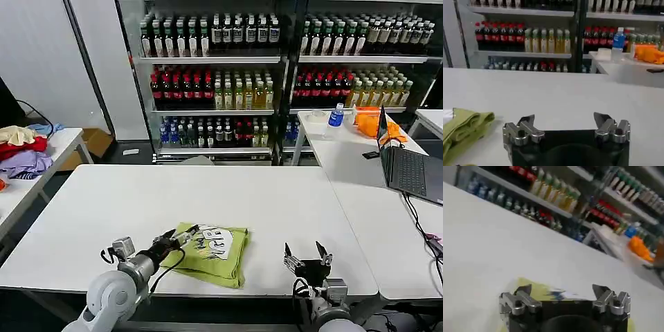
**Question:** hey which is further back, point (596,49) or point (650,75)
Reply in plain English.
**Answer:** Point (596,49) lies farther out.

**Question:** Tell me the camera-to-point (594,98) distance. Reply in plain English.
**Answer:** Its depth is about 47 centimeters.

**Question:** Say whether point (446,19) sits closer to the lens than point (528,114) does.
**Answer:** No.

